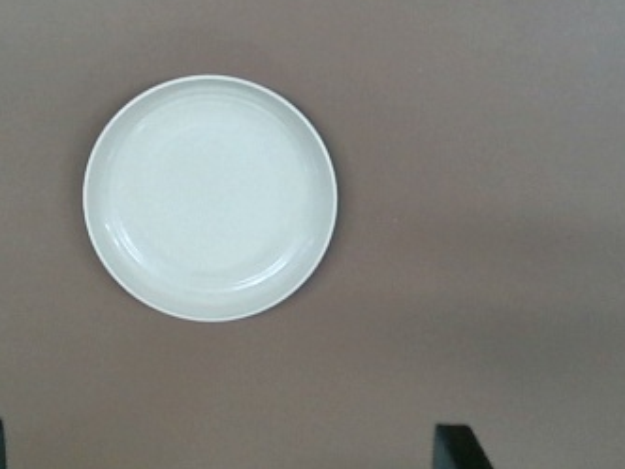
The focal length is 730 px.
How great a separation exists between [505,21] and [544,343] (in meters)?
0.275

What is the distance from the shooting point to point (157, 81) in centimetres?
56.3

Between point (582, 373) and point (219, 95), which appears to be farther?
point (582, 373)

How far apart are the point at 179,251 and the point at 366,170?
0.545ft

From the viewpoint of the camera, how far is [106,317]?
61.5 centimetres

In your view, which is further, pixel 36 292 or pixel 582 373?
pixel 582 373

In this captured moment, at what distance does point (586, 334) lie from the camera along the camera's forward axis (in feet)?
2.112

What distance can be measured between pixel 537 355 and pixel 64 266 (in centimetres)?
40.9

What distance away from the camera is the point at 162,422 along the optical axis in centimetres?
64.4

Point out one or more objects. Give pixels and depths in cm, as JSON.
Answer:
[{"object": "beige plate", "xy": [209, 196], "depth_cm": 58.7}]

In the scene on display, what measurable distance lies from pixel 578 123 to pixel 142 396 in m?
0.431

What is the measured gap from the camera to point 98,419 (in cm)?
64.0

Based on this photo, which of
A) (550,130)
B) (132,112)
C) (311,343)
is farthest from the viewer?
(311,343)

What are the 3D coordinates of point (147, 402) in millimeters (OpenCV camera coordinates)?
(-144, 144, 638)

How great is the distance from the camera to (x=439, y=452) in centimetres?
14.8

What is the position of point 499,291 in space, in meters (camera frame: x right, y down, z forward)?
(0.157, 0.046, 0.628)

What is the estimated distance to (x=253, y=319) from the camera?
2.044 feet

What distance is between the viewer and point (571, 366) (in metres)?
0.651
